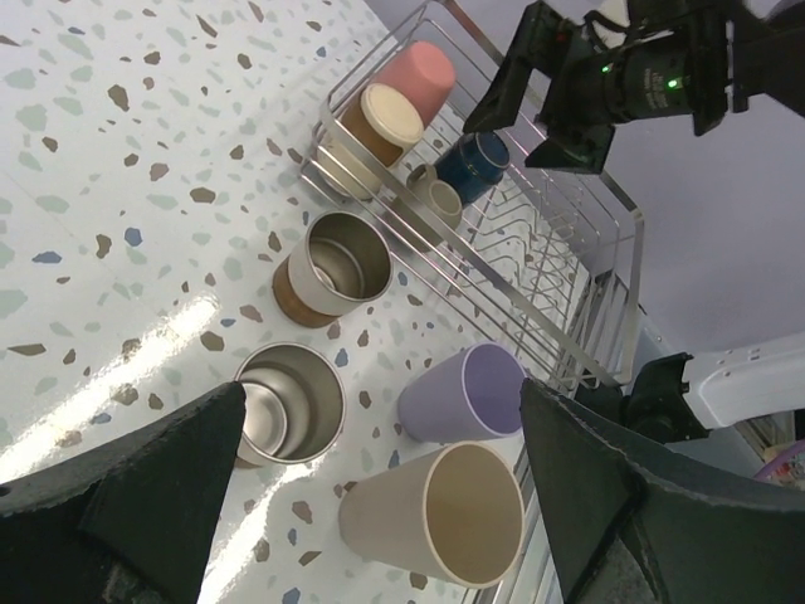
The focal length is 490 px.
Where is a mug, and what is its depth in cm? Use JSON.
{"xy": [473, 164], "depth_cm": 50.6}
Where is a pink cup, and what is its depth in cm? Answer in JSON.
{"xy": [420, 72], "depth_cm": 44.7}
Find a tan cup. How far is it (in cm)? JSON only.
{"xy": [440, 516], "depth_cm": 36.8}
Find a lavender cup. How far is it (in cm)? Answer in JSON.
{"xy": [466, 399], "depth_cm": 36.9}
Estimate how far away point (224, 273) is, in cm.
40.2
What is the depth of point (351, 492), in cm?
38.7
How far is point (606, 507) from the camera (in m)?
0.087
